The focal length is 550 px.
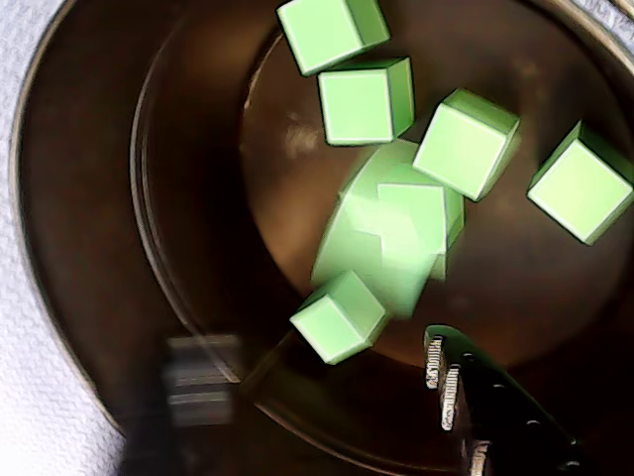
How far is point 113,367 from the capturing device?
162 mm

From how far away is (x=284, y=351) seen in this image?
21.3 centimetres

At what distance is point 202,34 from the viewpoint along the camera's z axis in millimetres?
162

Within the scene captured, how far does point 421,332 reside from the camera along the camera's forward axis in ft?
0.702

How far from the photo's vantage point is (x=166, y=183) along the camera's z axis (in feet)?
0.612

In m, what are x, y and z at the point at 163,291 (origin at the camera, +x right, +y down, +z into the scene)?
(-0.071, 0.021, 0.190)

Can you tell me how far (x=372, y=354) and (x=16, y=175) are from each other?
156mm

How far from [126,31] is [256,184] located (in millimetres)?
91

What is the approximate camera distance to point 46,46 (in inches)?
4.41

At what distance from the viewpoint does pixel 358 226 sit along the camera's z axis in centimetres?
19.5

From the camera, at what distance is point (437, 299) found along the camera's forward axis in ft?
0.671

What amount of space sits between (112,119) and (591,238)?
0.152 meters

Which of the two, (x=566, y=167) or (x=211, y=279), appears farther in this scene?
(x=211, y=279)

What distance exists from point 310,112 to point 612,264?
0.394 feet

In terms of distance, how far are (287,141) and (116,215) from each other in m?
0.071

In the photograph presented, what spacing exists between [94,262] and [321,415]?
0.329ft

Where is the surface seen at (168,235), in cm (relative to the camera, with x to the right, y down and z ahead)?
(-6.9, 0.0, 19.1)

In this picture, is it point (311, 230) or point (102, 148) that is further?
point (311, 230)

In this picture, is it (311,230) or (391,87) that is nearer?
(391,87)

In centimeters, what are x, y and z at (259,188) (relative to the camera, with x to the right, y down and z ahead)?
(-3.9, -1.8, 21.3)

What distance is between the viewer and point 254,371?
0.202m
